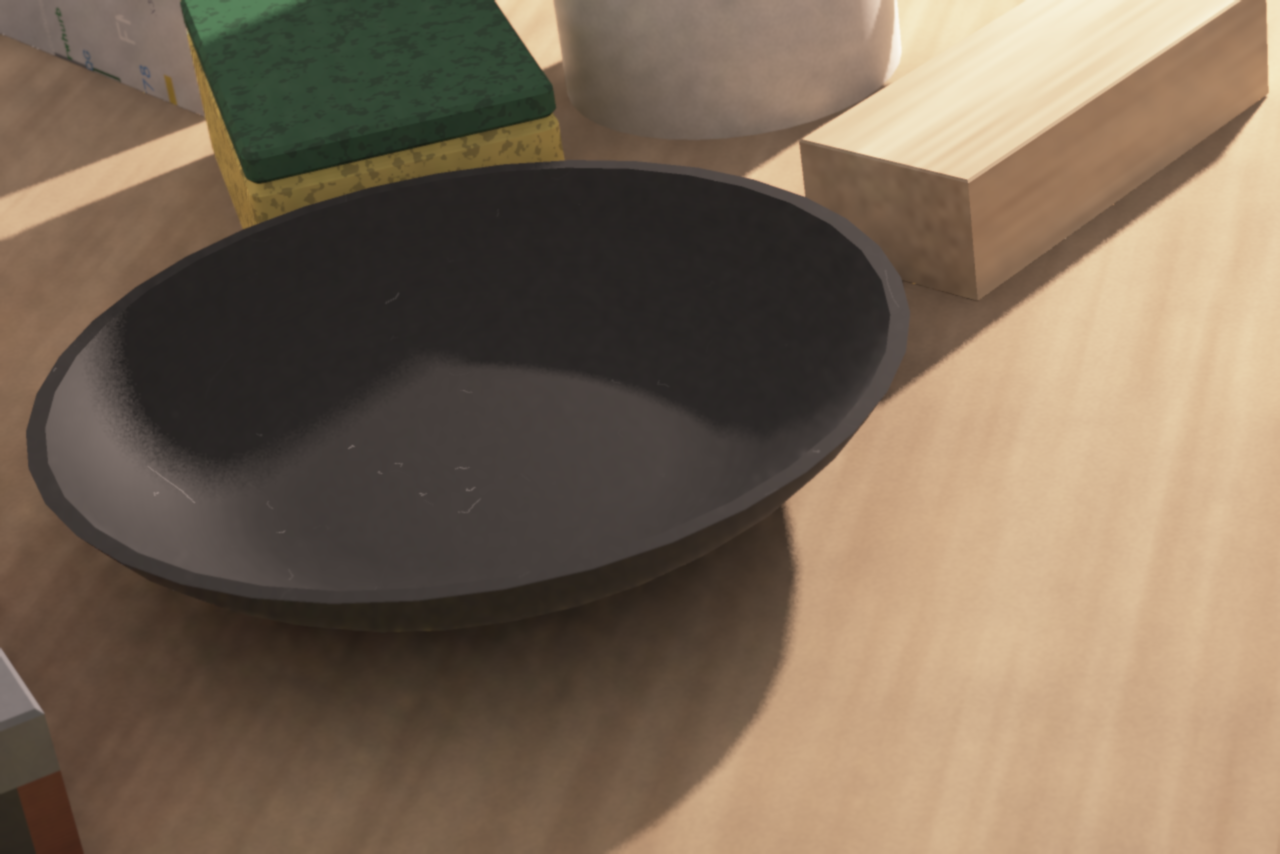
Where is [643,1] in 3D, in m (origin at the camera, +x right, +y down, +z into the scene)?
(0.001, -0.081, 0.554)

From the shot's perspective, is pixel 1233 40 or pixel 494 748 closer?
pixel 494 748

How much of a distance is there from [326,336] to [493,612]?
10.9 cm

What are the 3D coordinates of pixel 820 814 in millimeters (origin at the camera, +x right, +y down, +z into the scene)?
(23, 50, 380)

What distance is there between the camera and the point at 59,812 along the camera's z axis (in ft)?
1.250

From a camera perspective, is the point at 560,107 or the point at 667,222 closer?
the point at 667,222

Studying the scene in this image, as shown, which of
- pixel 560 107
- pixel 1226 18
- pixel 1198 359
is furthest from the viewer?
pixel 560 107

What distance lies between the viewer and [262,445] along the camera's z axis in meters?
0.473

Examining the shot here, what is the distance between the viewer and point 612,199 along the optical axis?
1.641 ft

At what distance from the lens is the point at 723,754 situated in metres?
0.394

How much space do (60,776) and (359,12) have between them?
215 millimetres

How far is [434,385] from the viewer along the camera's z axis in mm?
485

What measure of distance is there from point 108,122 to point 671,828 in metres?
0.283

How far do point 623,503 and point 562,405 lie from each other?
0.112 ft

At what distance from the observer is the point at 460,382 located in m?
0.485

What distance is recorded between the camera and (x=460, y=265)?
502 mm

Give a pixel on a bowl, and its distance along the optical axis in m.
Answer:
(469, 392), 0.482 m

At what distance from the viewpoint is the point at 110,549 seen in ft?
1.353
